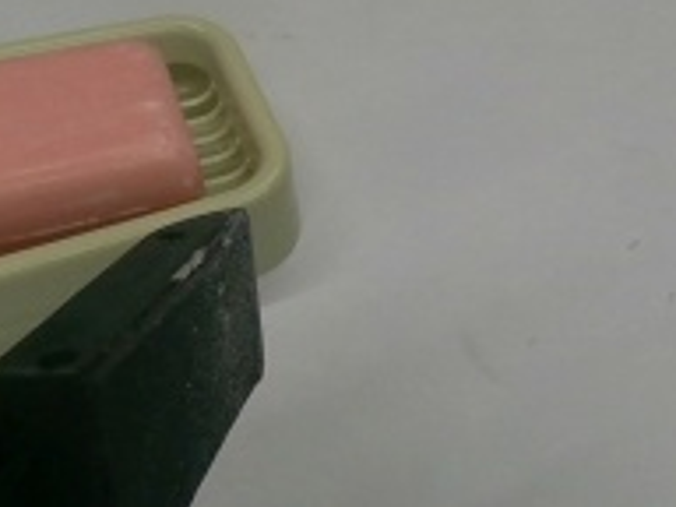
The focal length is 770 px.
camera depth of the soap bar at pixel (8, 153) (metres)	0.206
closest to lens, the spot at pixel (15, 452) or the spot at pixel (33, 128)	spot at pixel (15, 452)
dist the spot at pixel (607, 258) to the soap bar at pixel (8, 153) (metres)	0.174
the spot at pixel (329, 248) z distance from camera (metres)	0.245
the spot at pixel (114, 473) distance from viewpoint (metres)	0.070
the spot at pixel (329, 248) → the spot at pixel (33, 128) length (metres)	0.087
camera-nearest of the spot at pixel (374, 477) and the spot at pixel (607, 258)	spot at pixel (374, 477)
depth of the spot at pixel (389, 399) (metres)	0.216
